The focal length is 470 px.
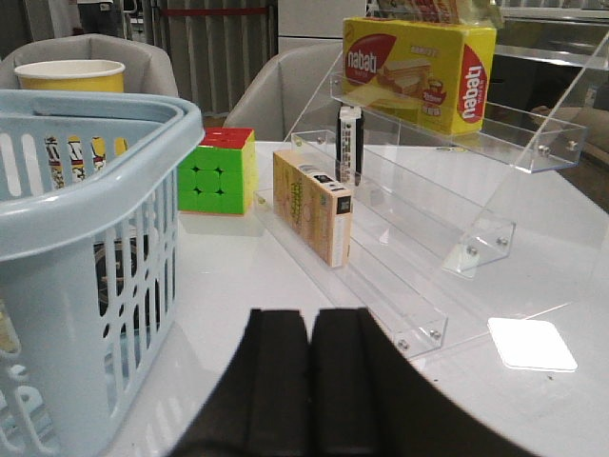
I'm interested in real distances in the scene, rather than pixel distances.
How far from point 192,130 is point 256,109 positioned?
741mm

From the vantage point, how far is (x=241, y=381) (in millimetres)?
84

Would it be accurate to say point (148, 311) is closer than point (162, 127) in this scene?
No

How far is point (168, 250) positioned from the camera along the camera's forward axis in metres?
0.36

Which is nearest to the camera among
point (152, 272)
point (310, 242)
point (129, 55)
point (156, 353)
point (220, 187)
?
point (152, 272)

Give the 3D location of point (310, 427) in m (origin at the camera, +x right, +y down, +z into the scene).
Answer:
(0.002, 0.034, 0.077)

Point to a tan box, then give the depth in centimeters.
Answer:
(312, 204), 51.2 centimeters

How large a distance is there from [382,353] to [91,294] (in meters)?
0.19

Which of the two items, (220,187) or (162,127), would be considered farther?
(220,187)

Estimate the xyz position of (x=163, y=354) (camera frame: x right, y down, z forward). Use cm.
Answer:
(-11.1, 11.0, 37.9)

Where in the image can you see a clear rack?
[428, 238]

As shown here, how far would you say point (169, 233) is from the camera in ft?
1.16

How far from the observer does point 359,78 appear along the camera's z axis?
1.767ft

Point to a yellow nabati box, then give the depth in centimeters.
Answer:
(418, 67), 45.5 centimeters

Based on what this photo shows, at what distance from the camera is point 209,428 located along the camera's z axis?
0.07m

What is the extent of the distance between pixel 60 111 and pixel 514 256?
1.563ft

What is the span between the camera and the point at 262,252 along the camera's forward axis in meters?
0.53

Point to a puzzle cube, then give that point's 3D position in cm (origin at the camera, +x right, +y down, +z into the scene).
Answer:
[216,172], at (-10.6, -5.6, 58.5)

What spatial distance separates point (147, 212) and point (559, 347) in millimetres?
346

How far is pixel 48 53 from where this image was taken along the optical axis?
3.453ft

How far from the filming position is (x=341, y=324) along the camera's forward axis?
0.343 feet
